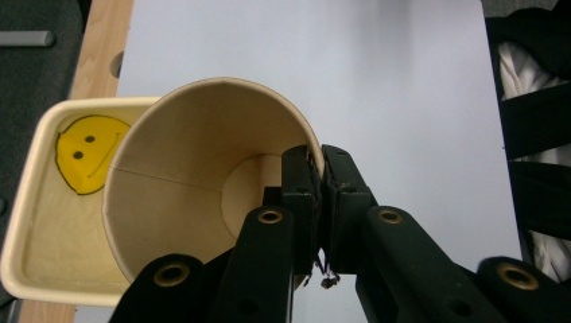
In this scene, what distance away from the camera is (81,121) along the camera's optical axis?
26.5cm

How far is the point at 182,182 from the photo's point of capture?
163 millimetres

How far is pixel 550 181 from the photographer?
30.8 centimetres

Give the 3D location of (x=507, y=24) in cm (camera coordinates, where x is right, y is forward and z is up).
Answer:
(30.3, 39.7, 18.8)

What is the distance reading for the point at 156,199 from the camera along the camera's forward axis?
140 millimetres

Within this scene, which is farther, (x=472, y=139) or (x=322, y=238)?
(x=472, y=139)

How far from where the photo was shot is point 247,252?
6.2cm

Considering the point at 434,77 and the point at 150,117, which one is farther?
the point at 434,77

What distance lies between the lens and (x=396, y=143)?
1.132ft

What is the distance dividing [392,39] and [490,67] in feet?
0.40

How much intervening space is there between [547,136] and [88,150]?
0.48 m

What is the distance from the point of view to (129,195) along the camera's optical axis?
0.12 metres

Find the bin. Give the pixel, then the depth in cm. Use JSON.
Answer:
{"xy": [42, 222], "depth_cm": 24.2}

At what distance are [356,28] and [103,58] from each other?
39.8 cm

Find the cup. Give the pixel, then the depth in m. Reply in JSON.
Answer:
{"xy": [195, 175], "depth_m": 0.169}

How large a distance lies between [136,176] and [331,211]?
0.09 metres

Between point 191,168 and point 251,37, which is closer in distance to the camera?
point 191,168

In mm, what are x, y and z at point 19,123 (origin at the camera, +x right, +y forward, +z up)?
(-1147, 1250, 167)

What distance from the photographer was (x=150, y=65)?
1.398 feet
